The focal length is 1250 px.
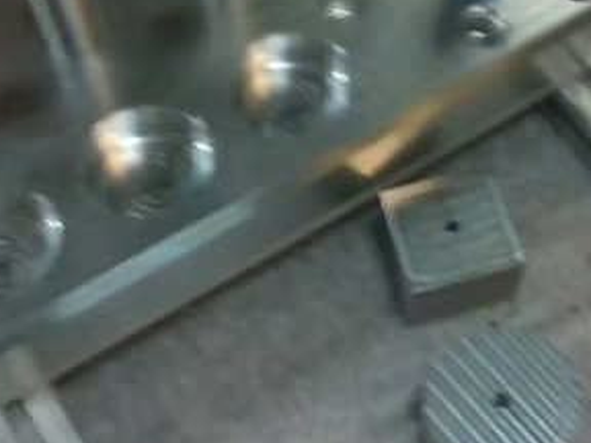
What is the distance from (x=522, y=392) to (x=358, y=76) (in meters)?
0.115

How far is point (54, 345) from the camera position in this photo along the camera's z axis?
0.387m

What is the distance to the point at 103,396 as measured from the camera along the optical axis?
42.1 centimetres

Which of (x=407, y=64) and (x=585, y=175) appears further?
(x=585, y=175)

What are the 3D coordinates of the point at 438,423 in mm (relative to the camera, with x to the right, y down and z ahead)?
(43, 62, 380)

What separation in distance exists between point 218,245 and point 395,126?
68 millimetres

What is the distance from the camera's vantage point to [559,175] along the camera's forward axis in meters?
0.450

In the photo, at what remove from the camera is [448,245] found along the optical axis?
16.05 inches

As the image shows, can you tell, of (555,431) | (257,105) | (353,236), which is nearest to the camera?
(555,431)

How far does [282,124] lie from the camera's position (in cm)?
40.3

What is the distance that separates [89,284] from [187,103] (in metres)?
0.068

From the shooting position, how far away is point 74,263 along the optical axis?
15.07 inches

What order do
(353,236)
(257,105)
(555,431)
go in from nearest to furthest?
(555,431)
(257,105)
(353,236)

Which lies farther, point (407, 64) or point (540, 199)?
point (540, 199)

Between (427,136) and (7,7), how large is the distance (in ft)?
0.474

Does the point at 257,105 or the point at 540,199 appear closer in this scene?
the point at 257,105

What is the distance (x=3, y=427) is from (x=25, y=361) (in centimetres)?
2.4

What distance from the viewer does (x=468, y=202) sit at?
0.414 metres

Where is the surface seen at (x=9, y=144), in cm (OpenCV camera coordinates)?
(-8.8, -2.4, 40.3)

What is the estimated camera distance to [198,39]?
0.418m

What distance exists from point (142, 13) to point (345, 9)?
67 millimetres

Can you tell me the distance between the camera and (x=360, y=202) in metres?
0.449

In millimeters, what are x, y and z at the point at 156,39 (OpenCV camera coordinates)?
(-45, -59, 419)
